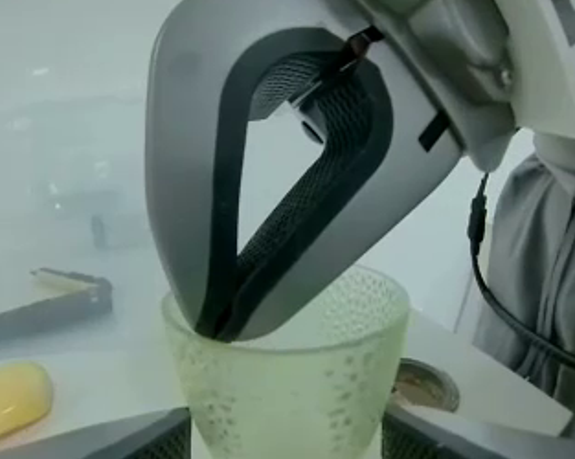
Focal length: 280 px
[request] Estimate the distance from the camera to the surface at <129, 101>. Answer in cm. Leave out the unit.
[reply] 45.9
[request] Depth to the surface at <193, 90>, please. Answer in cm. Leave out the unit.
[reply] 8.5
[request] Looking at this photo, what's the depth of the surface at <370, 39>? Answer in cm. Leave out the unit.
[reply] 9.4
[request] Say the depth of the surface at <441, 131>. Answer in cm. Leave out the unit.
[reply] 10.7
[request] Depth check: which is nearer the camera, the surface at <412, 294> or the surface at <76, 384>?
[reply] surface at <76, 384>
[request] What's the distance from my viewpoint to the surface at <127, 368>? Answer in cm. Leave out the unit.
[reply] 22.1
